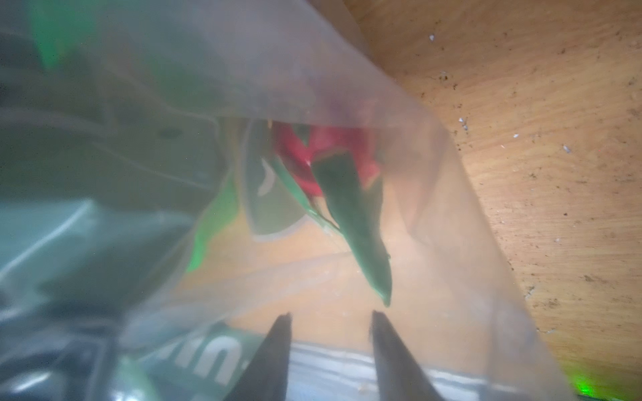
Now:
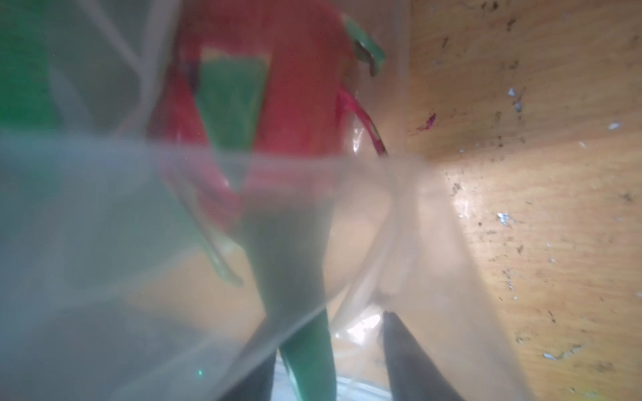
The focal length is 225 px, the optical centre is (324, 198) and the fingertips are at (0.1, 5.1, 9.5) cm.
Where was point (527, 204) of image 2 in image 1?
[480, 185]
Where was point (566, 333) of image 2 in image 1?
[522, 278]
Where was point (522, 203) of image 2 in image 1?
[477, 184]
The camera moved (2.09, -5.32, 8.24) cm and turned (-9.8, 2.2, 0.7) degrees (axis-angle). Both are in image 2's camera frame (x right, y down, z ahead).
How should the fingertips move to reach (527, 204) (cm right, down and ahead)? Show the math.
Same point in image 1: (480, 185)
Lens distortion: small
Corrected for the turn = (480, 185) rotated by (9.8, -2.2, -0.7) degrees = (471, 145)
Disparity in y = 145 - 204 = -59 px
Pixels from centre = 145 - 198 = -53 px
Depth = (focal length * move down - pixels from centre * move ahead) / disparity = (225 * (-5.32) - (-53) * 8.24) / (-59) = (-1197 - (-436.72)) / (-59) = -760.28 / (-59) = 12.9 cm
Right of the camera = (x - centre x) * depth / focal length = (527 - 324) * 12.9 / 225 = 11.6 cm
Down from the camera = (y - centre y) * depth / focal length = (204 - 198) * 12.9 / 225 = 0.3 cm
Offset = (right, down, depth) - fingertips = (11.6, 0.3, 12.9) - (0.1, 5.1, 9.5) = (11.5, -4.8, 3.4) cm
Would closing now pinch that exact spot? no
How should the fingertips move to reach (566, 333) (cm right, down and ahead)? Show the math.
Same point in image 1: (522, 278)
Lens distortion: small
Corrected for the turn = (522, 278) rotated by (9.8, -2.2, -0.7) degrees = (500, 233)
Disparity in y = 233 - 333 = -100 px
Pixels from centre = 233 - 198 = 35 px
Depth = (focal length * move down - pixels from centre * move ahead) / disparity = (225 * (-5.32) - 35 * 8.24) / (-100) = (-1197 - 288.4) / (-100) = -1485.4 / (-100) = 14.9 cm
Right of the camera: about 16.1 cm
Down from the camera: about 8.4 cm
Offset = (right, down, depth) - fingertips = (16.1, 8.4, 14.9) - (0.1, 5.1, 9.5) = (16.0, 3.3, 5.4) cm
Would closing now pinch that exact spot? no
